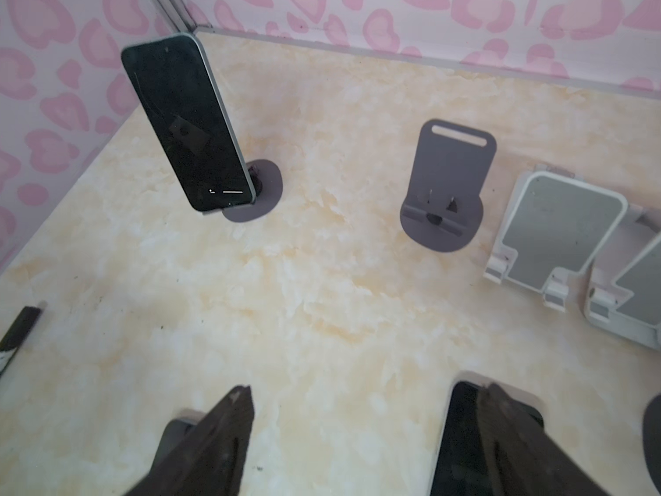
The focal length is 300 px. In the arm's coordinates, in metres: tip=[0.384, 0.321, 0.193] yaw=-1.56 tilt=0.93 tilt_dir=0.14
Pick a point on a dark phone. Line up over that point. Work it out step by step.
Dark phone: pixel (460, 476)
Spot straight below the gripper: (398, 396)
Error right in the image ≈ 0.044 m
Error up in the image ≈ -0.049 m
Image right, in the arm's axes = (cos(yaw), sin(yaw)) = (cos(-1.56), sin(-1.56)) = (0.011, -1.000)
Image up, in the arm's axes = (-sin(yaw), cos(yaw)) = (1.000, 0.011)
Move = error right * image right + error up * image up = 0.044 * (0.011, -1.000) + (-0.049) * (1.000, 0.011) = (-0.049, -0.045) m
Goal = tip + move = (0.384, 0.321) + (-0.049, -0.045) = (0.335, 0.276) m
Distance to move = sqrt((-0.049)^2 + (-0.045)^2) = 0.067 m
Lined up to begin with (within 0.02 m)? 0.067 >= 0.02, so no
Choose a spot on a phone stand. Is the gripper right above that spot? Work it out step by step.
Phone stand: pixel (442, 204)
Spot straight below the gripper: (398, 396)
Error right in the image ≈ 0.049 m
Error up in the image ≈ 0.141 m
Image right, in the arm's axes = (cos(yaw), sin(yaw)) = (cos(-1.56), sin(-1.56)) = (0.011, -1.000)
Image up, in the arm's axes = (-sin(yaw), cos(yaw)) = (1.000, 0.011)
Move = error right * image right + error up * image up = 0.049 * (0.011, -1.000) + 0.141 * (1.000, 0.011) = (0.142, -0.047) m
Goal = tip + move = (0.384, 0.321) + (0.142, -0.047) = (0.526, 0.274) m
Distance to move = sqrt(0.142^2 + (-0.047)^2) = 0.150 m
Lined up (within 0.02 m)? 0.150 >= 0.02, so no
